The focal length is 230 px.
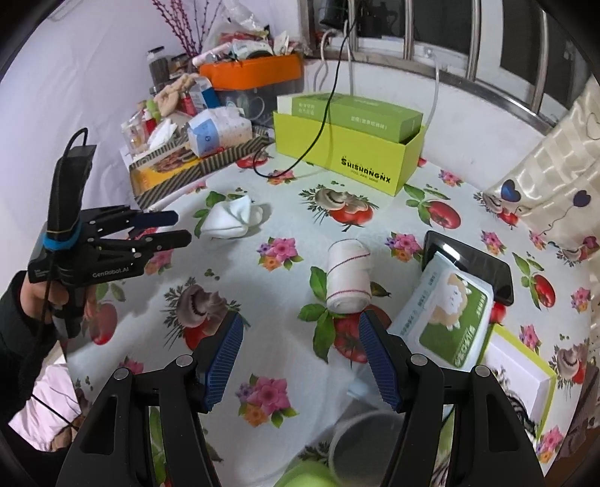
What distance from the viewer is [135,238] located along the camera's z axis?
332mm

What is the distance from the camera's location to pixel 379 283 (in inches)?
10.11

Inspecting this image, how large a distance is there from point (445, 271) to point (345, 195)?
0.709ft

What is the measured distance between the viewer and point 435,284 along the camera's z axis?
179mm

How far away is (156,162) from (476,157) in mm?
771

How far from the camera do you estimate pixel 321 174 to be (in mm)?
400

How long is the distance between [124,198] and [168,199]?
784mm

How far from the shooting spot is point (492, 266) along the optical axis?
247 mm

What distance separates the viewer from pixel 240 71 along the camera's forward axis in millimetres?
390

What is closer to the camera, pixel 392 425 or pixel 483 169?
pixel 392 425

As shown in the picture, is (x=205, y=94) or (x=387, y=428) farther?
(x=205, y=94)

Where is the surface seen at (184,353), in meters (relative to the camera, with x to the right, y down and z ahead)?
(-0.125, 0.108, 0.214)

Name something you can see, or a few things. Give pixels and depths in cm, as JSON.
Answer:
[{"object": "rolled striped sock", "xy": [348, 277], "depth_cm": 21.5}]

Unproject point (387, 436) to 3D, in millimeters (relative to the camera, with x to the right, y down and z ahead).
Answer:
(61, 126, 114)

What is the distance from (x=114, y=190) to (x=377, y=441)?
1.248m

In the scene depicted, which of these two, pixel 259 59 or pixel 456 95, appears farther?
pixel 259 59

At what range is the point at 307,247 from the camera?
295 mm

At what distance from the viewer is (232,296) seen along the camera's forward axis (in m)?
0.256
